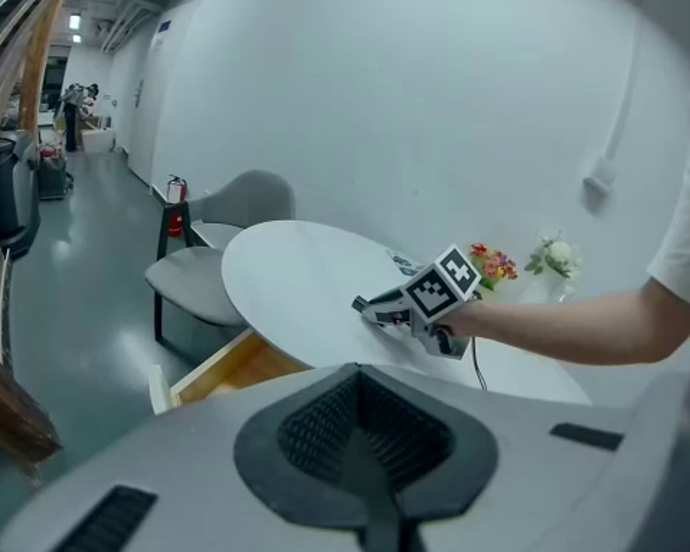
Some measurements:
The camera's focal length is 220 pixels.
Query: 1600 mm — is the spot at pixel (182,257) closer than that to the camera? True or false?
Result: True.
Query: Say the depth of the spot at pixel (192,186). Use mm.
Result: 1342 mm.
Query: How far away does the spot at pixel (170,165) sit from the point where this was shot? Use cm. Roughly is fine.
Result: 144 cm.
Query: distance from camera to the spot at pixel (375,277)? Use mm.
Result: 557 mm.
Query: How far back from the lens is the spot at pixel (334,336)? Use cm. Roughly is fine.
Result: 35 cm.
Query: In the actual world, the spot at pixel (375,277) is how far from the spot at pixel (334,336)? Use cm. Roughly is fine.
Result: 25 cm.
